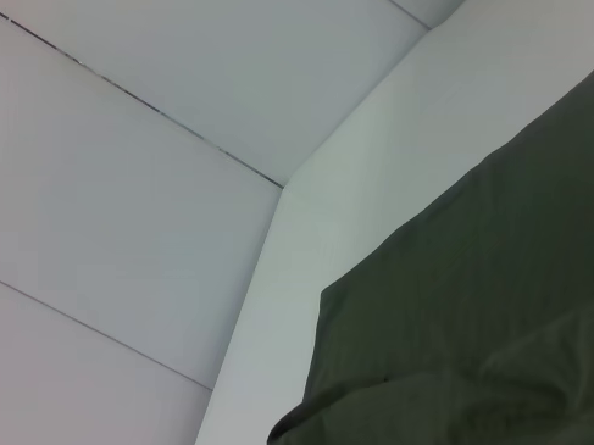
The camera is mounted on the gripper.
- Give me the depth of the pale wall at [127, 103]. Report lengths in inches. No need to be exact.
- From the viewpoint of this photo, the pale wall at [127, 103] is 46 in away.
- Determine whether the spot at pixel [553, 110] is positioned farther from the camera than the shirt at [516, 335].
- yes
- Is the spot at pixel [534, 151] more remote from the camera than the spot at pixel [248, 62]?
- no
- What's the camera's distance to the spot at pixel [521, 412] (inches)? No need to be exact.
- From where the picture was taken, the spot at pixel [521, 412] is about 17 in away.
- Farther one, the spot at pixel [173, 143] or the spot at pixel [533, 382]?
- Measured from the camera, the farther of the spot at pixel [173, 143] and the spot at pixel [533, 382] is the spot at pixel [173, 143].
- Depth of the spot at pixel [249, 254] from the viewer (inches)? No need to be exact.
- The scene depth at the spot at pixel [249, 254] is 46 in.
- how far apart the spot at pixel [553, 110] and the shirt at [516, 335]
Report lengths in inches. No need to be exact.
- The segment joining the spot at pixel [553, 110] and the shirt at [516, 335] has a length of 8 in.
